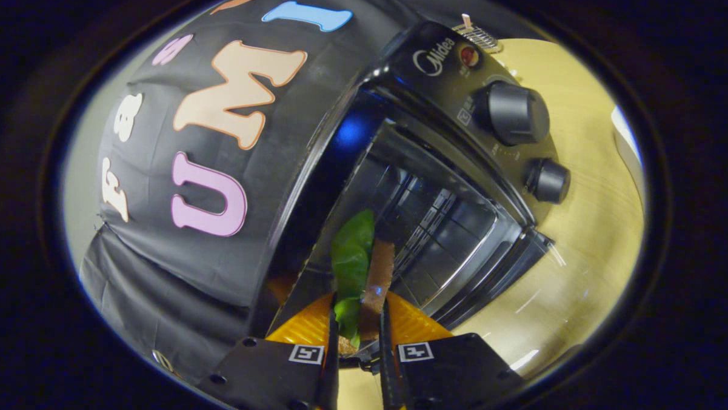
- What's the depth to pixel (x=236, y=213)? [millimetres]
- 533 millimetres
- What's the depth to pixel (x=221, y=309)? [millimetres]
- 586 millimetres
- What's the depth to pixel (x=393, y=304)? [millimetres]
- 105 millimetres
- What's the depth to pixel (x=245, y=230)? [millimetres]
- 565 millimetres
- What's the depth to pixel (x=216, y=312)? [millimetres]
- 549 millimetres
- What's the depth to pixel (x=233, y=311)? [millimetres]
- 613 millimetres
